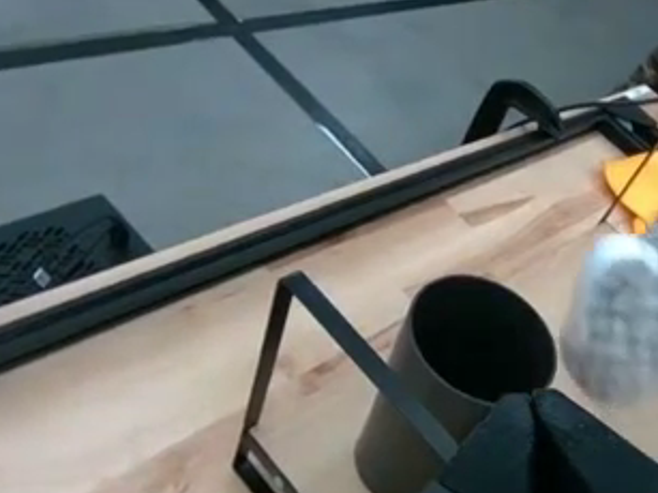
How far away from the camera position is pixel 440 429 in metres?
0.27

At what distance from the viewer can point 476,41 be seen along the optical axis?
110.26 inches

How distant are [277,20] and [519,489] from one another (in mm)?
2565

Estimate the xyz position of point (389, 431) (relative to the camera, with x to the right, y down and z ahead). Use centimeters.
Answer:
(3.1, 9.5, 35.1)

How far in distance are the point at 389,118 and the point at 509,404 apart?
2.22 meters

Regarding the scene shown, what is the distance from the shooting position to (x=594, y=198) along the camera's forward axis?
735mm

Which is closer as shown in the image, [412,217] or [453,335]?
[453,335]

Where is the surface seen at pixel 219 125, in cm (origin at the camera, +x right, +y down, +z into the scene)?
(-28.3, -32.5, 201.0)

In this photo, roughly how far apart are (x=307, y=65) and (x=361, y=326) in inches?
75.68

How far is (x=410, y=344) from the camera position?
0.31 meters

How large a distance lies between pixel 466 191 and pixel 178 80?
61.82 inches

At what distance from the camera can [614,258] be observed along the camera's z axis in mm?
350

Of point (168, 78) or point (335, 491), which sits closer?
point (335, 491)

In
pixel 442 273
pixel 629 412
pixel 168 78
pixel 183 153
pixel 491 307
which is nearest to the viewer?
pixel 491 307

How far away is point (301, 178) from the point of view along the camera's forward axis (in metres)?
1.93

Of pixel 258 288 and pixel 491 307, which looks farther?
pixel 258 288

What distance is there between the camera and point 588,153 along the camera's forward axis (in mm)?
796

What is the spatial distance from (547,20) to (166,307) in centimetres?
304.0

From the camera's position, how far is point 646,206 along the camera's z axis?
28.76 inches

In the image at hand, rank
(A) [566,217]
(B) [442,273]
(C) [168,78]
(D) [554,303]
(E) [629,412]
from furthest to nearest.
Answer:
(C) [168,78], (A) [566,217], (B) [442,273], (D) [554,303], (E) [629,412]

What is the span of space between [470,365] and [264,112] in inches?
71.06

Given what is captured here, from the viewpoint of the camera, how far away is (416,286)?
578 millimetres

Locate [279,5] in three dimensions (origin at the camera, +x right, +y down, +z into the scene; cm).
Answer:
(-15.5, -83.5, 256.0)
